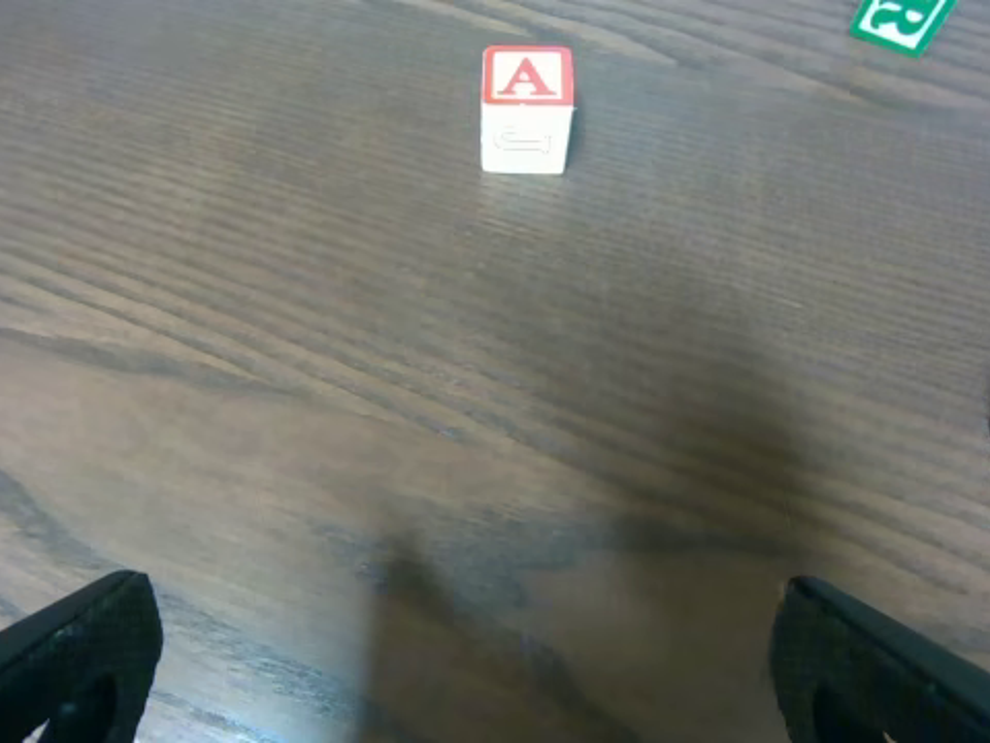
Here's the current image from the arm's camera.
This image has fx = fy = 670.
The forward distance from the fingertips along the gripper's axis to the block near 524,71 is 6.8 inches.
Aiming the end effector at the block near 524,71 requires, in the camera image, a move up.
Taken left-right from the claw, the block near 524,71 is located 0.9 inches to the right.
